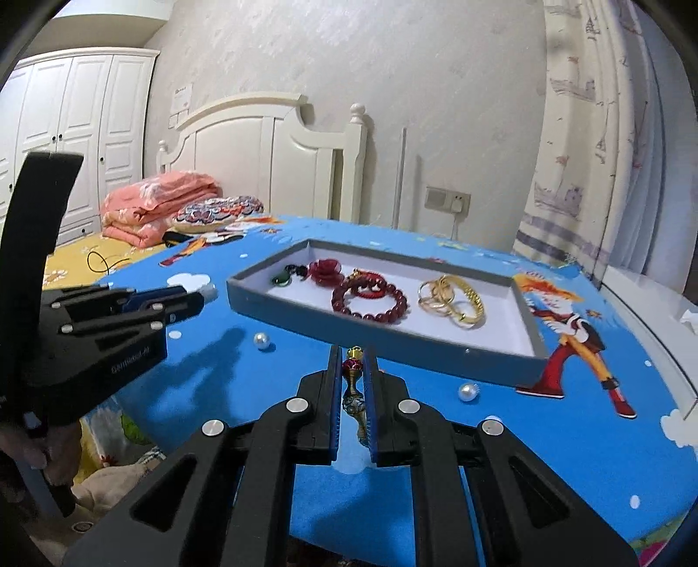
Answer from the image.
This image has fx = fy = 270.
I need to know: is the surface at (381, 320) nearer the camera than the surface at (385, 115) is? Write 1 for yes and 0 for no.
1
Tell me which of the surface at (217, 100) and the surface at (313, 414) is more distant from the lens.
the surface at (217, 100)
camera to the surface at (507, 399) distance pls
~6.5 inches
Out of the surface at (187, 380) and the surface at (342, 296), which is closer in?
the surface at (187, 380)
